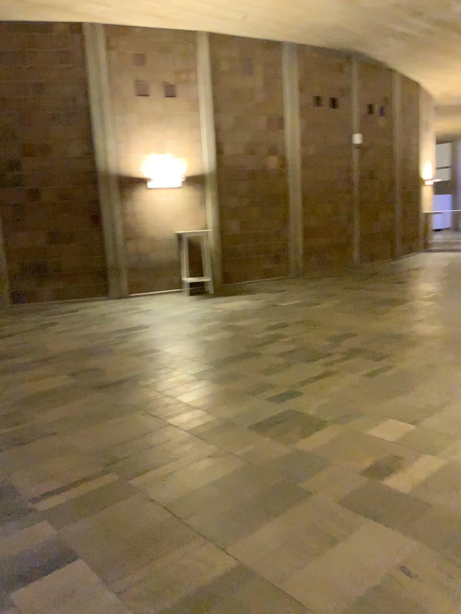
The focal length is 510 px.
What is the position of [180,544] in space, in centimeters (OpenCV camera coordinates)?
(-21, 104, 217)

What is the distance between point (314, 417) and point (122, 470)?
131 centimetres

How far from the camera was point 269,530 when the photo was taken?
87.8 inches

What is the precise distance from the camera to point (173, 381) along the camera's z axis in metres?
4.32

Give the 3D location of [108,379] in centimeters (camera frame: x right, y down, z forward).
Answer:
(-107, 69, 449)

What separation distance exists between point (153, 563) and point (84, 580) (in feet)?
0.89

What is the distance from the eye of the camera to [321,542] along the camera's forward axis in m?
2.13

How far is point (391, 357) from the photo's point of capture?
466 cm

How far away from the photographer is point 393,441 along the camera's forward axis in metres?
3.01

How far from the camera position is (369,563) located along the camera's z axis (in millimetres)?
1979

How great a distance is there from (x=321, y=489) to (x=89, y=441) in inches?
59.7

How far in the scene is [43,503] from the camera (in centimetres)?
254

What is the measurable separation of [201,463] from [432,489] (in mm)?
1206

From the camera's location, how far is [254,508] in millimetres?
2400

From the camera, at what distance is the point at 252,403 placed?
375 cm

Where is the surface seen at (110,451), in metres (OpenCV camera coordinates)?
(-0.72, 0.91, 3.08)
